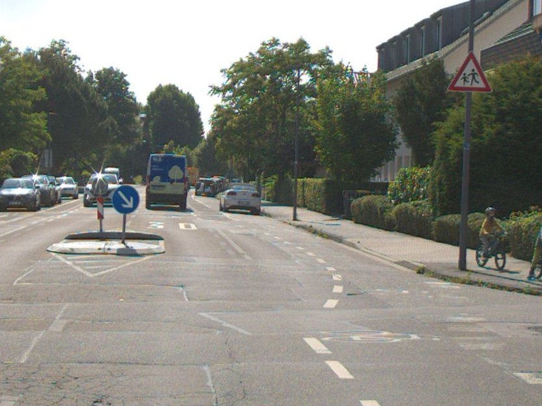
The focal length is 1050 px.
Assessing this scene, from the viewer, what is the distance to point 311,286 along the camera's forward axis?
50.7 feet

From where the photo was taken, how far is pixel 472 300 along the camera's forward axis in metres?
14.4

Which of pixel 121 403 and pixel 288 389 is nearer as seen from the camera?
pixel 121 403

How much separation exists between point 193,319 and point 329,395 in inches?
167

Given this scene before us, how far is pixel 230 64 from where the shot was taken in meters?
69.7

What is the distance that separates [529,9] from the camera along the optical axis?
129ft

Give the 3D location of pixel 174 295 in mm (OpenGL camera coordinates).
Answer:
(-1279, -1166, -13829)

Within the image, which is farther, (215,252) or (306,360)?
(215,252)

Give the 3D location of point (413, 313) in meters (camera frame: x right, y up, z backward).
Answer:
(1.68, -1.25, -12.54)

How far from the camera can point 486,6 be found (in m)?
51.5

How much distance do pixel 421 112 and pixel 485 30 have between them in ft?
30.6

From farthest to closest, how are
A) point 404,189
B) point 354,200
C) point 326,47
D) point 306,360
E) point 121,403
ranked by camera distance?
point 326,47 > point 354,200 > point 404,189 > point 306,360 > point 121,403

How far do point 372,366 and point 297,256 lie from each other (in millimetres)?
13015

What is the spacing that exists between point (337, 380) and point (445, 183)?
20613 millimetres

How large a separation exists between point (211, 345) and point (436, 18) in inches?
1787

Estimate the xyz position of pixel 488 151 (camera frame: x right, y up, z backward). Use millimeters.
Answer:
(5528, 1264, -27161)

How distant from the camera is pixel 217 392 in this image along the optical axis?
7.75 m

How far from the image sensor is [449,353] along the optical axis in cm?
949

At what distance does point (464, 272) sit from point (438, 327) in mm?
7282

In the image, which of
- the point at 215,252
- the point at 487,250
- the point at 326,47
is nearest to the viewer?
the point at 487,250

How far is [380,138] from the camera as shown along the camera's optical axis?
47.6 meters

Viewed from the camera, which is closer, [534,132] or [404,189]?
[534,132]

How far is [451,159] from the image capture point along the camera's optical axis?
92.4ft
